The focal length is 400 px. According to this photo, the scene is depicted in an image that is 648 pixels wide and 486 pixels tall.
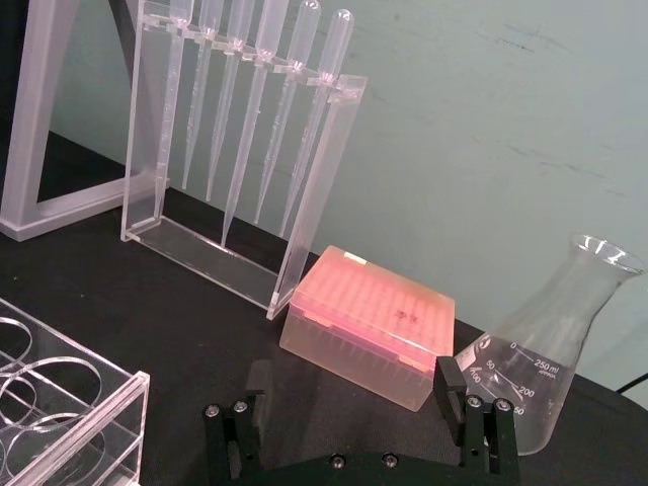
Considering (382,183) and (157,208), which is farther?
(382,183)

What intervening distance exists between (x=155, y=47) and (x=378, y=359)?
0.862ft

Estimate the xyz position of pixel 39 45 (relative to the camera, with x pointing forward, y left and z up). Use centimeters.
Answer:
(26.0, 18.6, 13.1)

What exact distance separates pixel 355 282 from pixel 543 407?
15.0cm

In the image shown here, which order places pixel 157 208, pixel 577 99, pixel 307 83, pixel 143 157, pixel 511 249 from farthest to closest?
pixel 511 249
pixel 577 99
pixel 157 208
pixel 143 157
pixel 307 83

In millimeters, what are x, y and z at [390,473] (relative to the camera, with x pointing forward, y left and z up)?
(99, -17, -58)

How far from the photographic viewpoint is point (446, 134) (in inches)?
24.12

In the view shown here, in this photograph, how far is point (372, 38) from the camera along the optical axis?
0.593 metres

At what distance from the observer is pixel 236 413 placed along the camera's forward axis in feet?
0.450

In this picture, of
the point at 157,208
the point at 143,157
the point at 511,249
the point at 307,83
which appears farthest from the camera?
the point at 511,249

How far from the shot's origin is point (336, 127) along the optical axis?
252 millimetres

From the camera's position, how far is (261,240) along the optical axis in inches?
16.49

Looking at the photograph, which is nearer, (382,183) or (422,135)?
(422,135)

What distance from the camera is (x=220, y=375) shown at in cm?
25.9

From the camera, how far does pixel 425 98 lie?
1.968ft

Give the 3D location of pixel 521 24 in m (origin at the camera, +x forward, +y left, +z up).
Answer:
(0.524, -0.264, 0.291)

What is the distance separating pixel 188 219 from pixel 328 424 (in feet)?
0.845

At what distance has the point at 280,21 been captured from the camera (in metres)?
0.247

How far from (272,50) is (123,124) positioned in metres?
0.675

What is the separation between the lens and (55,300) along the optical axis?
0.891 ft

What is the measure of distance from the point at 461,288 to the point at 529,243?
13.9 centimetres

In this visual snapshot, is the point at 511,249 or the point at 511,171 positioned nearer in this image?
the point at 511,171

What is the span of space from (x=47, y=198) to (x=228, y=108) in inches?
8.57
